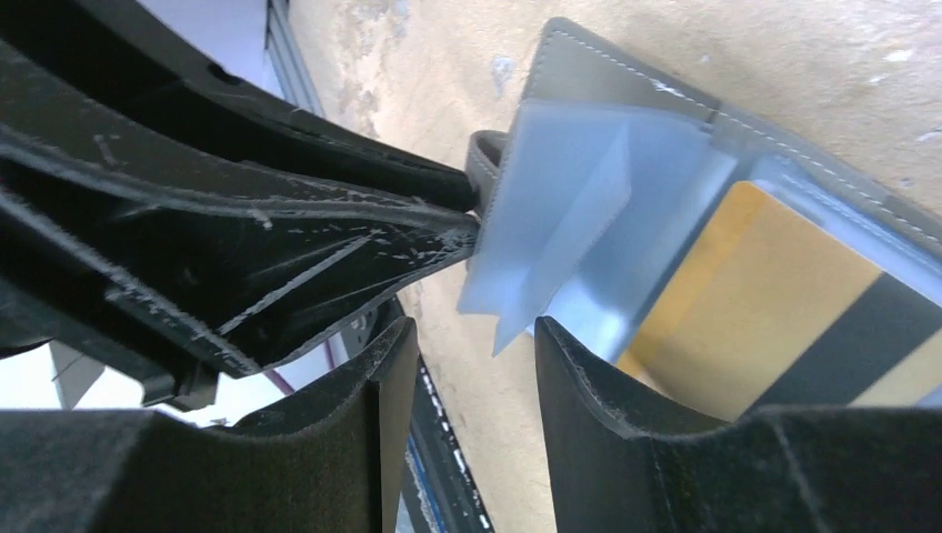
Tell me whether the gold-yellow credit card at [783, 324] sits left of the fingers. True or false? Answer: False
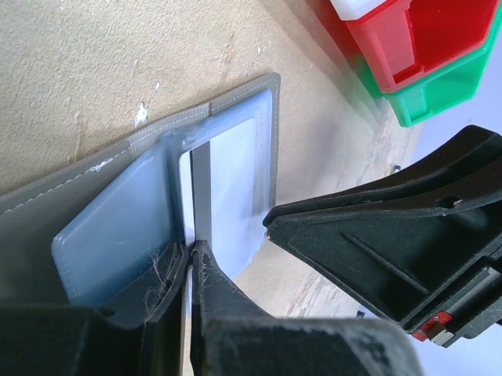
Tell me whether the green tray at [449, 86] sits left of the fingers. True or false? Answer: False
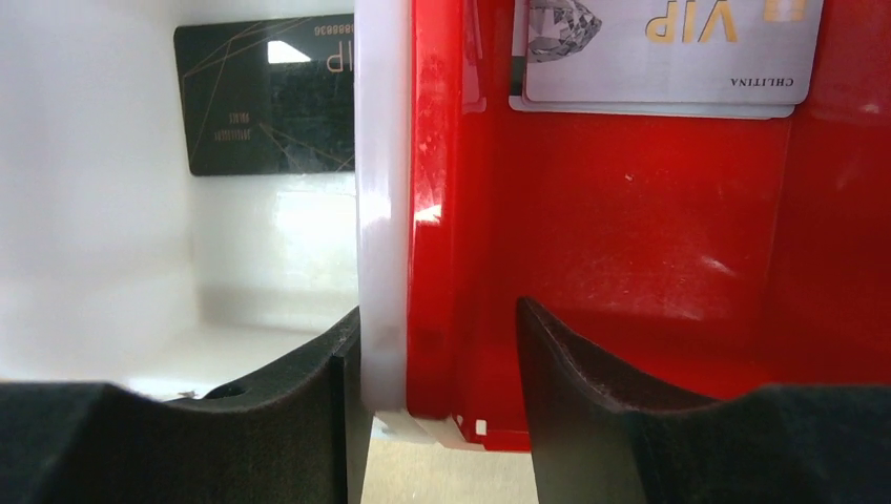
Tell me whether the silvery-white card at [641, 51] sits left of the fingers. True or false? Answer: False
